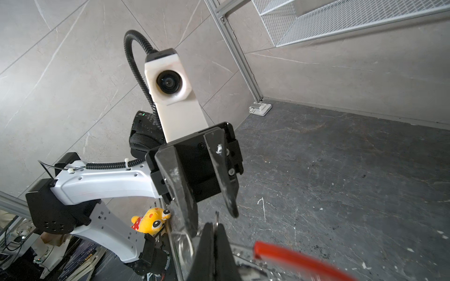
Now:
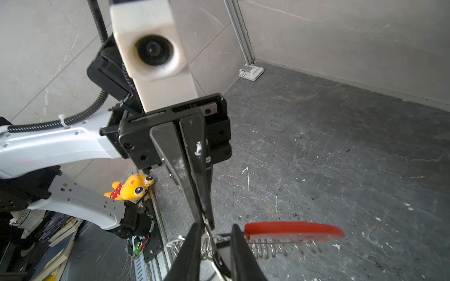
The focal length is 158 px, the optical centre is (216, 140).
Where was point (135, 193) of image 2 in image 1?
[153, 226]
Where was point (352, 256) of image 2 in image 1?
out of view
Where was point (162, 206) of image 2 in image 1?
[177, 242]
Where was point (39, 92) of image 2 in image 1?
[82, 135]
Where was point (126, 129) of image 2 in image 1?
moved
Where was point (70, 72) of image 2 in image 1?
[108, 118]
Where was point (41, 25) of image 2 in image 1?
[92, 85]
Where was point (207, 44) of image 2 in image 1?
[219, 88]
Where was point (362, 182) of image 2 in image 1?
[384, 208]
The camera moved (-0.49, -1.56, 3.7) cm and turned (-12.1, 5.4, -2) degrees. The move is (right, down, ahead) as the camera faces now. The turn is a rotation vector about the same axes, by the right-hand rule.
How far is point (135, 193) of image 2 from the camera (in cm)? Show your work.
In image 1: (153, 226)
Lens distortion: small, but non-square pixels can throw off triangulation
Depth by eye ≈ 60.2 cm
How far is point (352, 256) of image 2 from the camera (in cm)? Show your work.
In image 1: out of view, so can't triangulate
Depth by eye ≈ 29.3 cm
